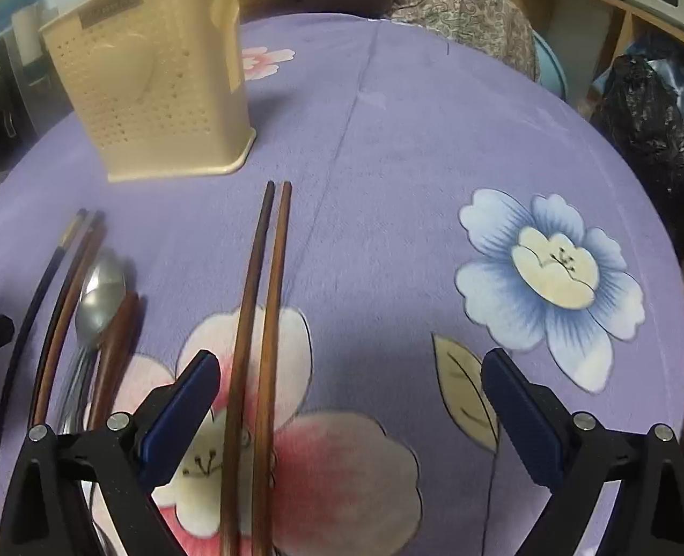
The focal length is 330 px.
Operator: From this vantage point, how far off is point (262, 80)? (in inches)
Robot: Somewhere near 12.5 in.
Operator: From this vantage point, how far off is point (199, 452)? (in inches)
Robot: Somewhere near 4.7 in.
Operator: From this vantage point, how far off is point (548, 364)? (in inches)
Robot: Somewhere near 5.5 in.
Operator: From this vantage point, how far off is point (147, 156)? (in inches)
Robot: Somewhere near 8.2 in.
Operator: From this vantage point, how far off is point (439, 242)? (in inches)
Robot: Somewhere near 7.2 in.
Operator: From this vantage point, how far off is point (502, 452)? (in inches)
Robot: Somewhere near 4.6 in.
